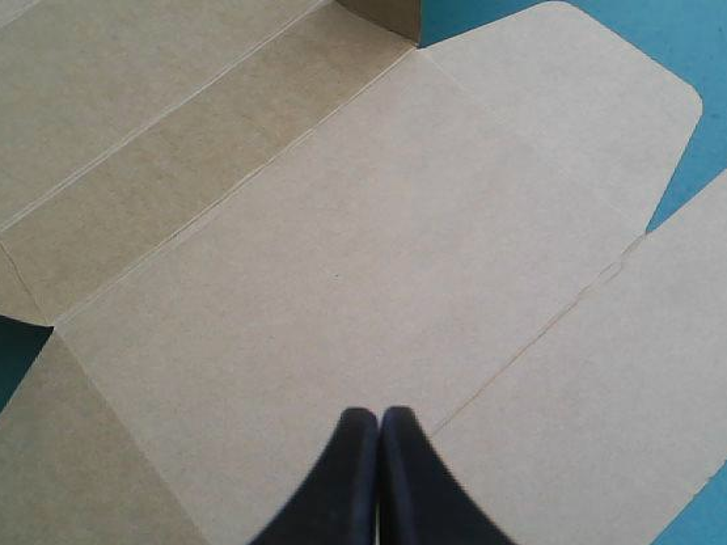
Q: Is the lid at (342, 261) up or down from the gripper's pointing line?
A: Down.
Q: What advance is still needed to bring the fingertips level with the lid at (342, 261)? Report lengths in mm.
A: 243 mm.
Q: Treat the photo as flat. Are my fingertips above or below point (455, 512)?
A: Above.
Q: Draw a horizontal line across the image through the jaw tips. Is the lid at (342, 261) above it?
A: Yes.
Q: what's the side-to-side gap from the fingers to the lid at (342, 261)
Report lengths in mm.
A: Left: 17 mm.
